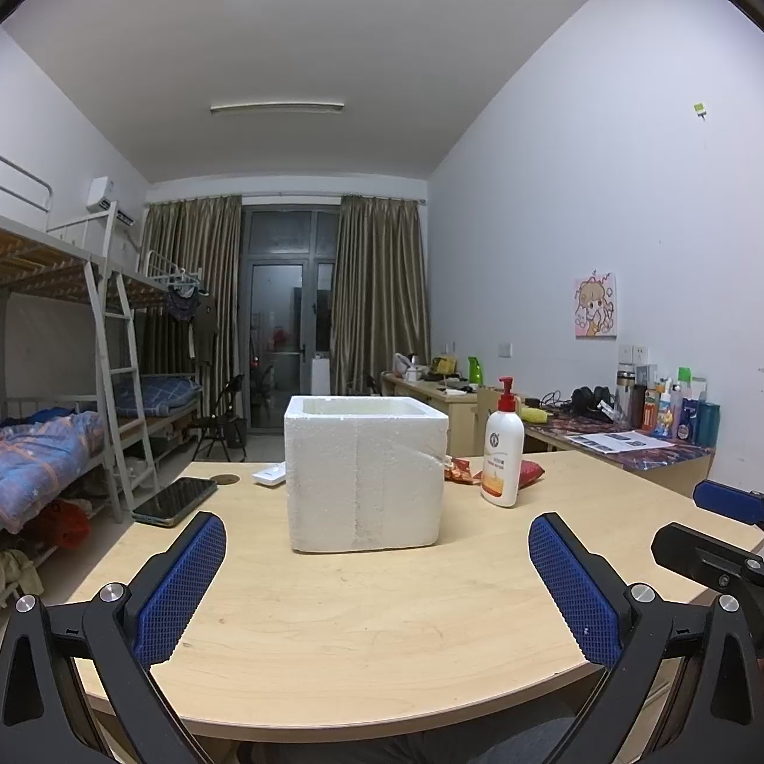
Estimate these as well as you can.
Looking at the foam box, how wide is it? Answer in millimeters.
175 millimeters

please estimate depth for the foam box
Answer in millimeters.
385 millimeters

